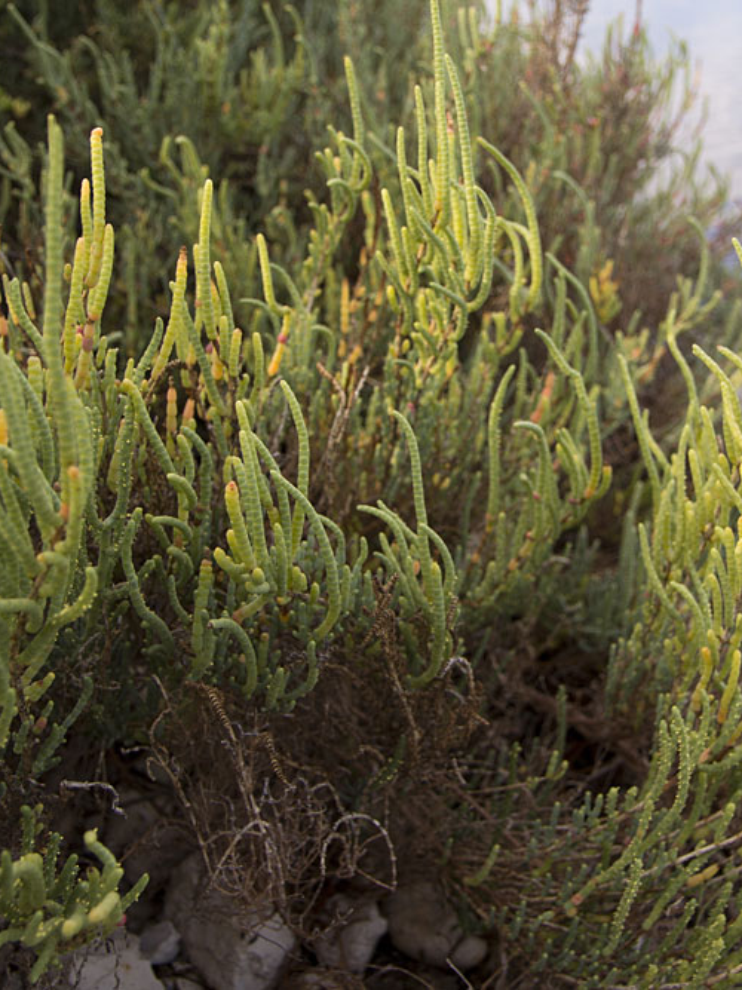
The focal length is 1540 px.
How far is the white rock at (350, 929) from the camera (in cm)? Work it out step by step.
Edges: (364, 896), (338, 971)
Actual size ≈ 3.0 cm
Apparent size = √((364 − 338)² + (971 − 896)²) = 79 px
Depth = focal length × actual size / apparent size = 1540 × 3.0 / 79 = 58.5 cm
